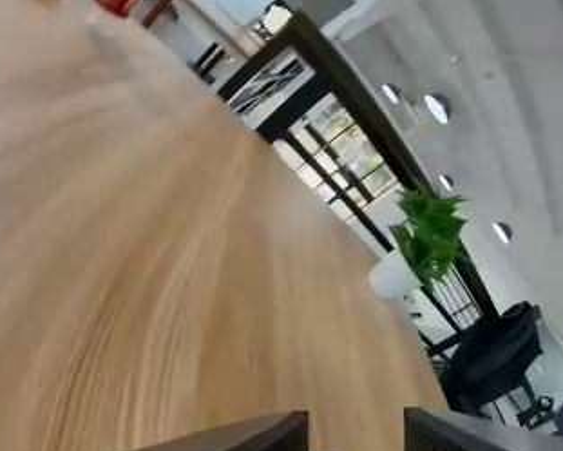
**Tell me the distance between the camera and the spot at pixel (395, 303). In inches, please.**
Its depth is about 24.4 in.

**distance from camera to the spot at pixel (384, 381)? In inches, please.**
Roughly 12.7 in.

**Does the spot at pixel (321, 87) appear deeper in the image than the spot at pixel (386, 33)?**
nope

**The spot at pixel (522, 337) and the spot at pixel (372, 345): which one is nearer to the camera?**
That's the spot at pixel (372, 345).

**Report the depth value at the spot at pixel (507, 448). In inches, please.**
Roughly 1.4 in from the viewpoint.

